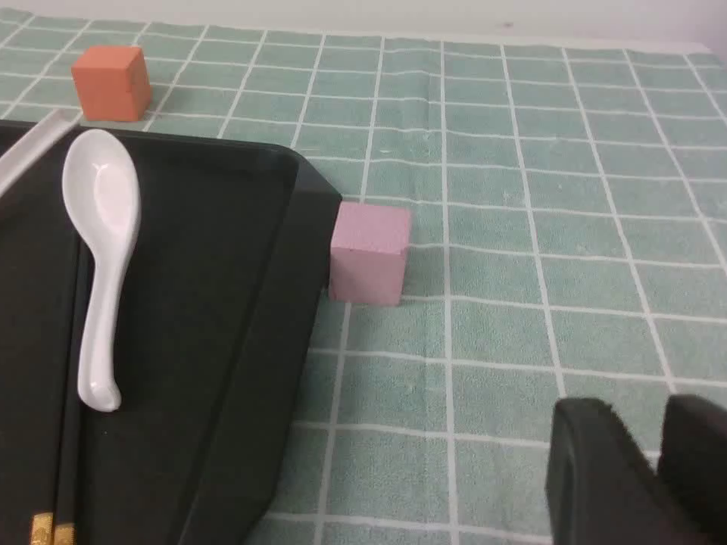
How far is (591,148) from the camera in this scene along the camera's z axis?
1.459 feet

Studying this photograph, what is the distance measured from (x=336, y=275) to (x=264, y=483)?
0.117 meters

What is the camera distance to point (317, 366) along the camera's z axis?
29.7cm

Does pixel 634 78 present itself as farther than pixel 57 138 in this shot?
Yes

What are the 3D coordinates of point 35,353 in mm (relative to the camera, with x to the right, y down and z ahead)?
(-139, 35, 289)

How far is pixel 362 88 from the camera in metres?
0.498

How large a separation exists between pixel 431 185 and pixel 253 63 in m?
0.201

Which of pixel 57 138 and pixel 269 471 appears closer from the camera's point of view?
pixel 269 471

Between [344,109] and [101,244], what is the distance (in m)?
0.214

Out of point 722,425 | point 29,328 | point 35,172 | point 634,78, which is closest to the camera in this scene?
point 722,425

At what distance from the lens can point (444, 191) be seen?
0.402 meters

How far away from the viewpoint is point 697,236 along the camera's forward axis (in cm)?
37.8

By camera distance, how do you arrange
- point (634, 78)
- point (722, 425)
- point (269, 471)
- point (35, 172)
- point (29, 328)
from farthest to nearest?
point (634, 78) > point (35, 172) > point (29, 328) > point (269, 471) > point (722, 425)

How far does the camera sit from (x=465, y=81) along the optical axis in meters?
0.512

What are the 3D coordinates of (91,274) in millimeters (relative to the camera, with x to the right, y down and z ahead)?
(-131, 1, 327)

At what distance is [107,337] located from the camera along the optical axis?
10.96 inches

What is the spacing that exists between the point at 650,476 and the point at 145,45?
1.771ft

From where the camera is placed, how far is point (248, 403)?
0.249m

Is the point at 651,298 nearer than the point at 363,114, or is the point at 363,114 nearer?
the point at 651,298

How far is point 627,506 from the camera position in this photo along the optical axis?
8.1 centimetres

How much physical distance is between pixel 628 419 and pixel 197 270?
204 millimetres

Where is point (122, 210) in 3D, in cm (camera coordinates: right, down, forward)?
(-11.7, -3.0, 33.1)

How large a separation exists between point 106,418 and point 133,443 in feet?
0.056
